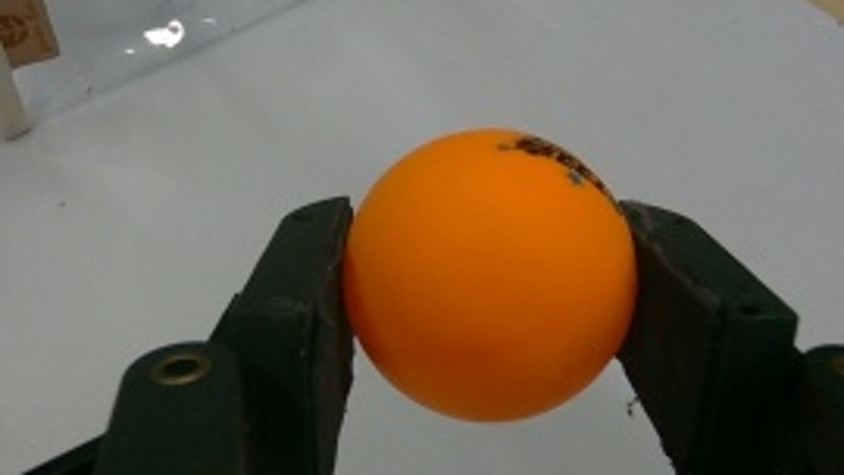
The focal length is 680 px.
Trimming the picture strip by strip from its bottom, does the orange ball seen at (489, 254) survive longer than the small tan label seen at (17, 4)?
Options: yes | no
no
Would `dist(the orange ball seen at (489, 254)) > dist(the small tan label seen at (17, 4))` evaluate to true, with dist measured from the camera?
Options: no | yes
no
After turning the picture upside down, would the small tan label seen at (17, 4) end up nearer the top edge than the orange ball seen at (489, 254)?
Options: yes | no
no
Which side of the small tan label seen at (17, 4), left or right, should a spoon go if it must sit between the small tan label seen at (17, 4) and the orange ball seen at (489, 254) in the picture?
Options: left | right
right
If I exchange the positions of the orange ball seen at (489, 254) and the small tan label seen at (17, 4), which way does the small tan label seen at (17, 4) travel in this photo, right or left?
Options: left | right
right
